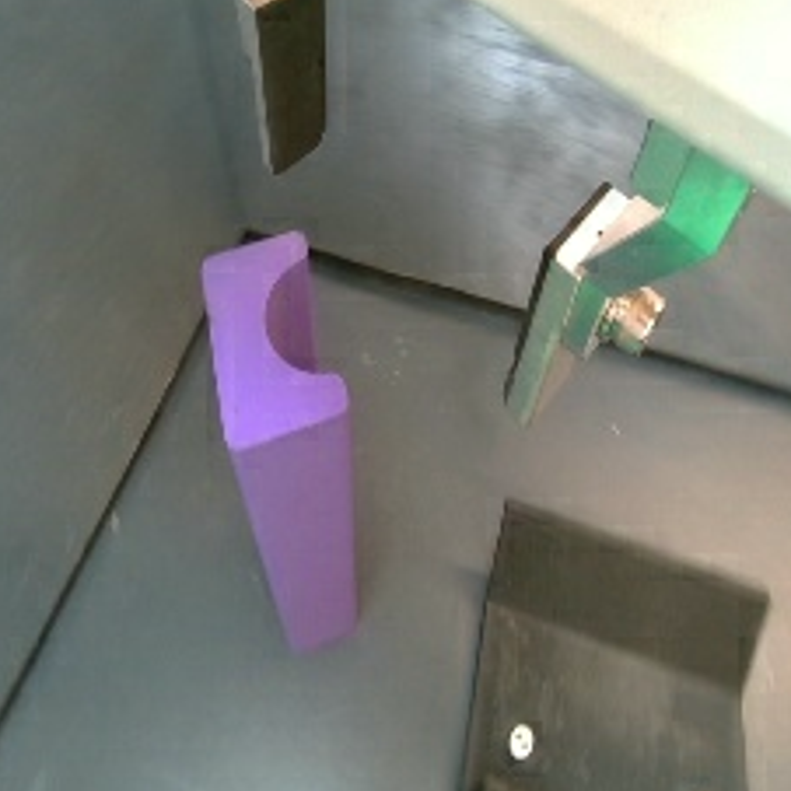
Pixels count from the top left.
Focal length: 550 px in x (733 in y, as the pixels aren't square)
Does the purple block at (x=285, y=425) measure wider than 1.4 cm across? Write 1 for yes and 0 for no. 1
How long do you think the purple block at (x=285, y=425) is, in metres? Around 0.152 m long.
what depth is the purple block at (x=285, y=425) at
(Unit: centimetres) I'd say 15.3 cm.
